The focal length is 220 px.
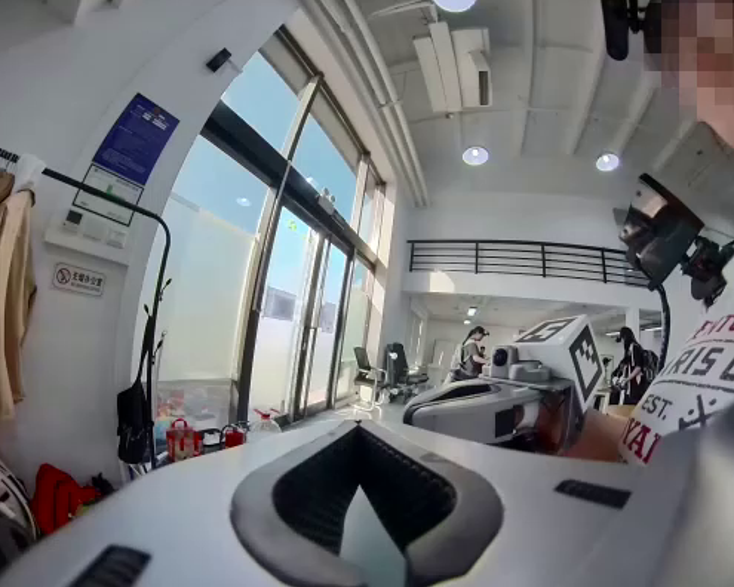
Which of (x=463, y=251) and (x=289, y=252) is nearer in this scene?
(x=289, y=252)

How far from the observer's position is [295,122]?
7.352 feet

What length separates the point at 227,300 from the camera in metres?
1.697

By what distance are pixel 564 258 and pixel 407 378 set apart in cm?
436.1

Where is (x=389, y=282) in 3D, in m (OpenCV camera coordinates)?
(0.428, -0.217, 4.300)

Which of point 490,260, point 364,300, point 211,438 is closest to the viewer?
point 211,438

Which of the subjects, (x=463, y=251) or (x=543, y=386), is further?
(x=463, y=251)

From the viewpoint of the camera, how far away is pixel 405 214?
16.893ft

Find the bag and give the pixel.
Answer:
(135,426)

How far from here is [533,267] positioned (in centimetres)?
430.7

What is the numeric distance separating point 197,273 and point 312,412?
2.190 m

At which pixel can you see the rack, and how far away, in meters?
(150, 344), 0.727 meters

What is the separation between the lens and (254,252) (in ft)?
6.331

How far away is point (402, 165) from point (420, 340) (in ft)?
13.432

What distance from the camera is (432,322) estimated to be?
5671mm

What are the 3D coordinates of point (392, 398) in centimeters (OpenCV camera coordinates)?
(49.1, 198.0, 396.3)

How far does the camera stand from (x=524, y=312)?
4.844 metres

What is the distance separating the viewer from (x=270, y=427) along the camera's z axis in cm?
140.9

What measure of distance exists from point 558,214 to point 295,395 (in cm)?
637.5
